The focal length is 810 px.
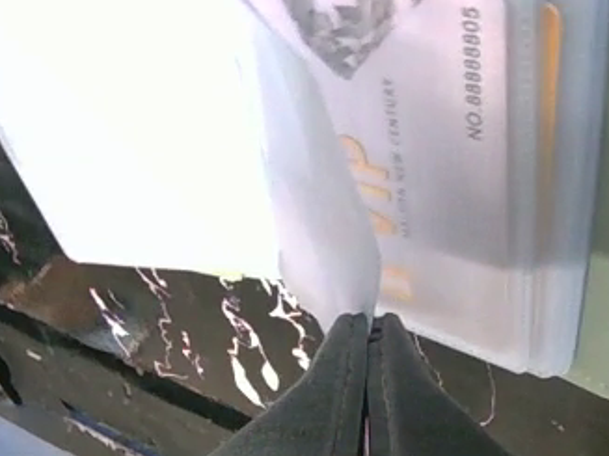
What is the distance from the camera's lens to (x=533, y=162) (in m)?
0.139

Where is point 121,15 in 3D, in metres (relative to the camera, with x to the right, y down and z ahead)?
(-0.036, -0.042, 0.164)

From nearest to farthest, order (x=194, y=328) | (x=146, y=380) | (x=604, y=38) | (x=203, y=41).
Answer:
(x=604, y=38), (x=203, y=41), (x=194, y=328), (x=146, y=380)

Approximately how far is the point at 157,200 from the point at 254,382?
10.8 cm

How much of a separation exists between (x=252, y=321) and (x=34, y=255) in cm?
11.1

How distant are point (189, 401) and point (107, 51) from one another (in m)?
0.208

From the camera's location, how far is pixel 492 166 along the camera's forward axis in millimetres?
143

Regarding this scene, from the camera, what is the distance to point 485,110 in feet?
0.447

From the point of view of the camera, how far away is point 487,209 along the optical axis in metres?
0.150

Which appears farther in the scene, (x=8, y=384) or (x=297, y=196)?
(x=8, y=384)

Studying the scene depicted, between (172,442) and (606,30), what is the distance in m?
0.321

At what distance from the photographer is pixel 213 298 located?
0.857ft

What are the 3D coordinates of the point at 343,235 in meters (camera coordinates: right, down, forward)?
(0.009, 0.002, 0.172)

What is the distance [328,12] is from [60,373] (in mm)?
325

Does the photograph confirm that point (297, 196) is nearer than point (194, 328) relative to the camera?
Yes

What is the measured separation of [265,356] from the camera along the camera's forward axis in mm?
269

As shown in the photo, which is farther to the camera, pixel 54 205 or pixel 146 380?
pixel 146 380

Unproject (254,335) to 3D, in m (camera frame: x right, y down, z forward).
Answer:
(-0.016, 0.035, 0.263)

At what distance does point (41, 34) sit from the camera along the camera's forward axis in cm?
17.5

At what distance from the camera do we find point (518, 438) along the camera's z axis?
0.708 feet

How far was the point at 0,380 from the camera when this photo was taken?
46.6 centimetres

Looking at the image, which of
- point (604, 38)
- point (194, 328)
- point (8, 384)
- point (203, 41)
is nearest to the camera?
point (604, 38)

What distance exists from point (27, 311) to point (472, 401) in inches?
9.01
